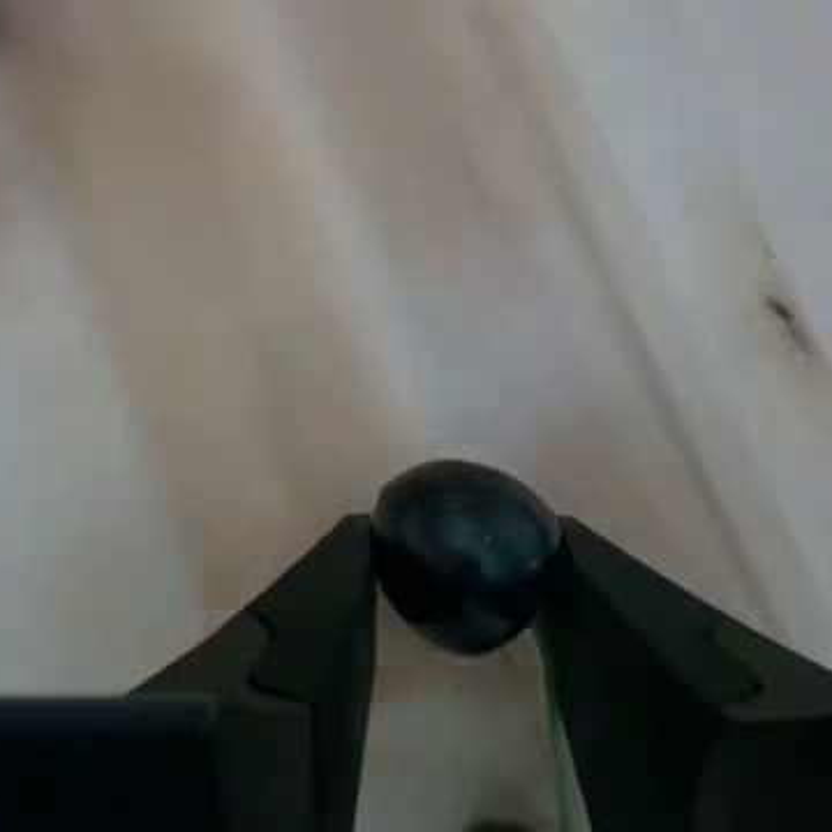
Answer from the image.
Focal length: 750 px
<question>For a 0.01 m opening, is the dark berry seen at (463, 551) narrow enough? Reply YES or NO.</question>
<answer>NO</answer>
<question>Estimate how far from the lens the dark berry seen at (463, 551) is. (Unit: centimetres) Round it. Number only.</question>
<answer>9</answer>
